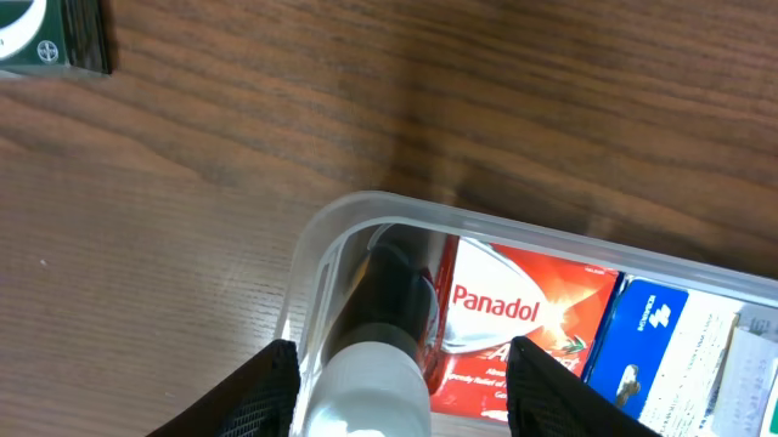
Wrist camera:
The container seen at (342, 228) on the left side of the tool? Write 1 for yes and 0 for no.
1
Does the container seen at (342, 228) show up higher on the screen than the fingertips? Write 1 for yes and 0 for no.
1
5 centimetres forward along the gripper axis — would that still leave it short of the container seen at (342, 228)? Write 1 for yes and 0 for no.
1
